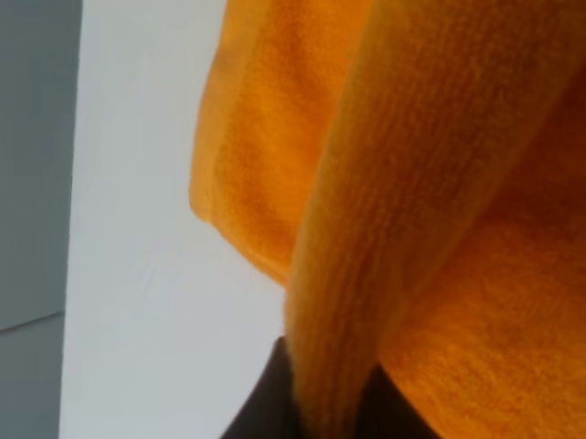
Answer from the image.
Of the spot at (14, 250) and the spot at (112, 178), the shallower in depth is the spot at (112, 178).
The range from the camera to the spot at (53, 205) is 0.42 metres.
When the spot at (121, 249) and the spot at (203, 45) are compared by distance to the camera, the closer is the spot at (203, 45).
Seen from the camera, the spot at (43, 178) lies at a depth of 0.41 metres.
